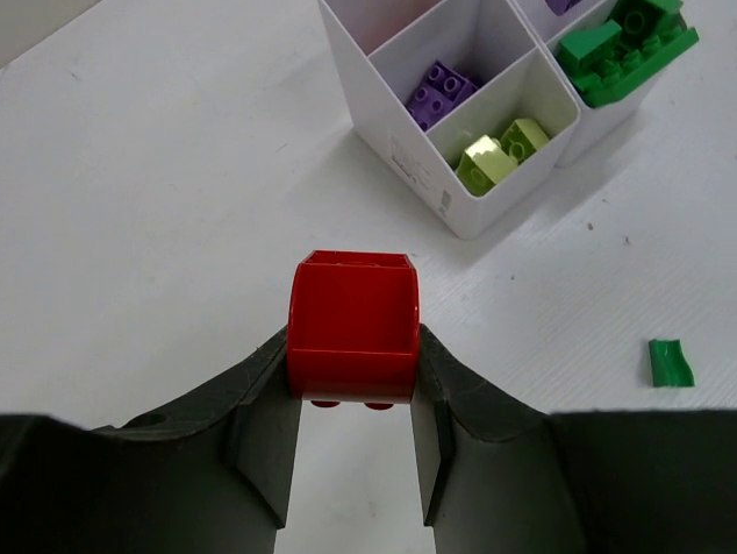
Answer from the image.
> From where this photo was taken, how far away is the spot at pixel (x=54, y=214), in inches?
15.5 inches
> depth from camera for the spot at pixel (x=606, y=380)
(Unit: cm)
30.1 centimetres
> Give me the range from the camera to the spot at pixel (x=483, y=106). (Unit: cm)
29.0 centimetres
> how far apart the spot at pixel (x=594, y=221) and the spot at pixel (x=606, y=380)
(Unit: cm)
11.5 centimetres
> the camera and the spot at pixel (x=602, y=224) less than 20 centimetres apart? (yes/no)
no
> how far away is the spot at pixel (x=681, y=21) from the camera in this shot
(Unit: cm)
29.5 centimetres
